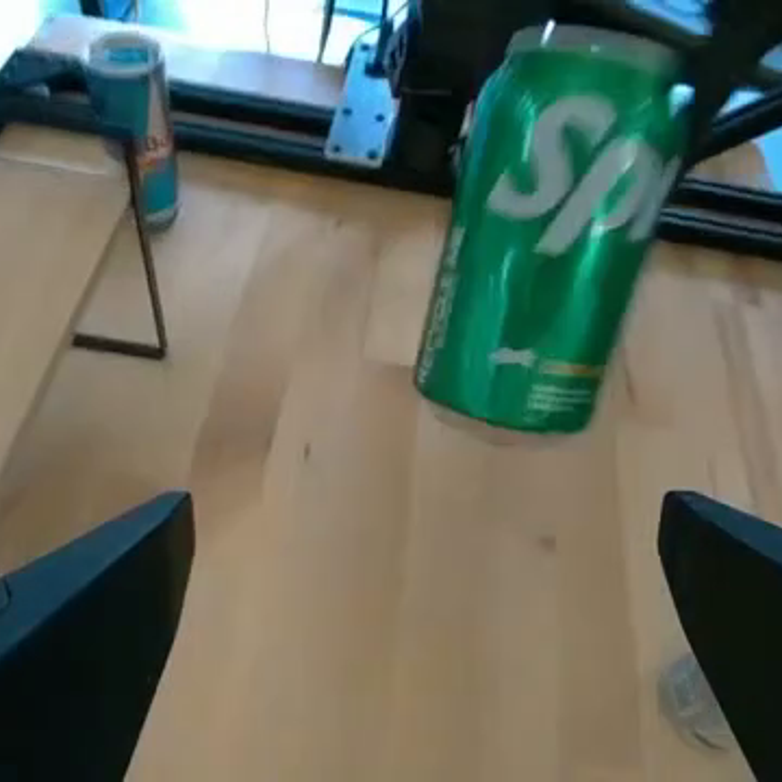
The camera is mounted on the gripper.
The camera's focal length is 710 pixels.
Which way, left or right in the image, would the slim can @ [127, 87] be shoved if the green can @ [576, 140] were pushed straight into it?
Left.
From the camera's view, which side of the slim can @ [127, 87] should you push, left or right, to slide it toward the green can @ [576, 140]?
Left.
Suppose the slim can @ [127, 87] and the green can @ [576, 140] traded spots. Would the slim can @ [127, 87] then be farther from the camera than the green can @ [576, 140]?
No.
